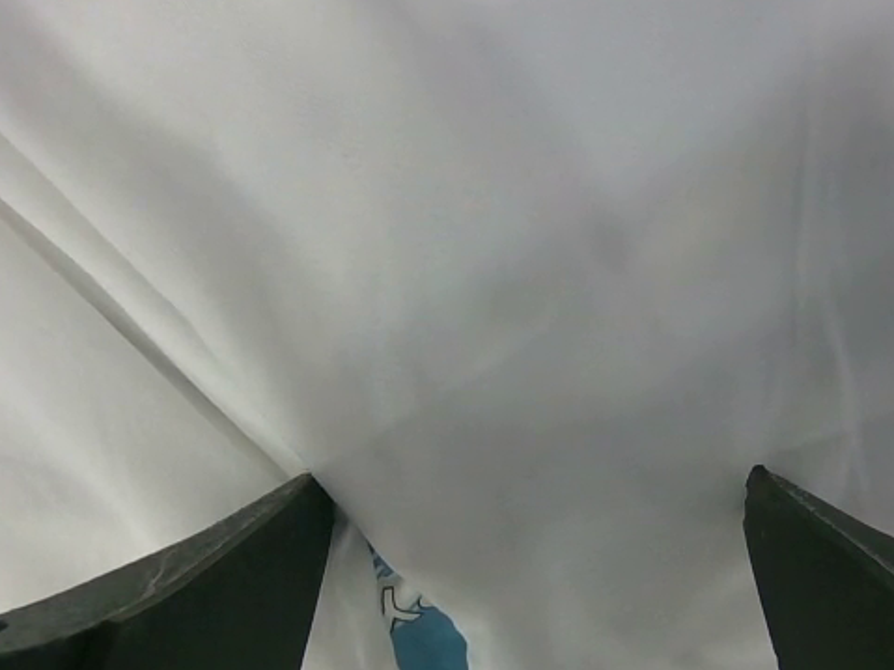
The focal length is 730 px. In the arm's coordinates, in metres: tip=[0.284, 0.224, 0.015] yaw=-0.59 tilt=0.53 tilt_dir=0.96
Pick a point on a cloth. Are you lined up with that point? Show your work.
Cloth: at (519, 239)
Going straight down, the gripper lands at: (537, 493)
Error right in the picture ~ -0.002 m
Error up in the picture ~ 0.052 m
Picture right, in the arm's axes = (cos(yaw), sin(yaw)) = (cos(-0.59), sin(-0.59)) = (0.831, -0.556)
Picture up, in the arm's axes = (-sin(yaw), cos(yaw)) = (0.556, 0.831)
Move = error right * picture right + error up * picture up = -0.002 * (0.831, -0.556) + 0.052 * (0.556, 0.831) = (0.027, 0.044) m
Goal = tip + move = (0.284, 0.224) + (0.027, 0.044) = (0.311, 0.268) m
Length of the move = sqrt(0.027**2 + 0.044**2) = 0.052 m
Lined up (within 0.02 m)? 0.052 >= 0.02, so no
